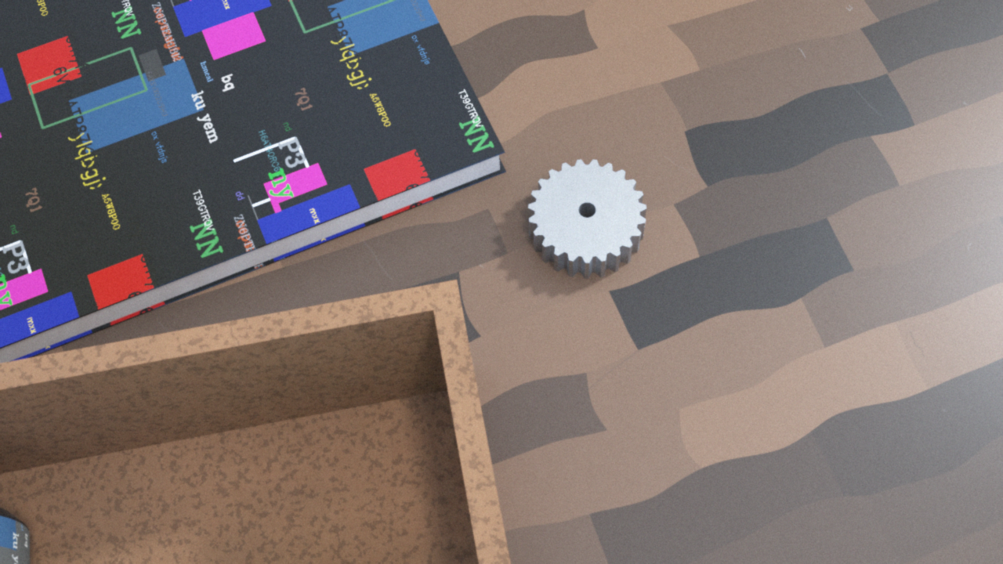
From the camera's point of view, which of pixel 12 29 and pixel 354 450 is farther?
pixel 12 29

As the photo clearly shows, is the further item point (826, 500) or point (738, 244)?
point (738, 244)

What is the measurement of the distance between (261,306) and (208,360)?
0.084 meters

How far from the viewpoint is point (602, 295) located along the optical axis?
0.485 metres

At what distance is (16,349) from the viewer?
476mm

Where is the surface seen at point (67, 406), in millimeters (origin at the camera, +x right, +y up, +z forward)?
(-144, -41, 417)

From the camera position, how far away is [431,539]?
444mm

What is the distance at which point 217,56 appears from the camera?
0.521 meters

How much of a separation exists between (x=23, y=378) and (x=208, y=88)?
16.4 centimetres

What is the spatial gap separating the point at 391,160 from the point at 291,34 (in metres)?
0.076

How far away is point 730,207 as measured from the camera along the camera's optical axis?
50.0 cm

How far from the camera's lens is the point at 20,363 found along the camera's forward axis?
400mm

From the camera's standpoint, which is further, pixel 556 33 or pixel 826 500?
pixel 556 33

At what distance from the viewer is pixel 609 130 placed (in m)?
0.518

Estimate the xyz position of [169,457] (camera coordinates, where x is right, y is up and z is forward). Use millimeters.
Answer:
(-122, -64, 460)

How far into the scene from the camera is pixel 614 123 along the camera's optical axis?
1.703 feet

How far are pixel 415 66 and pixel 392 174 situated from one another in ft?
0.170
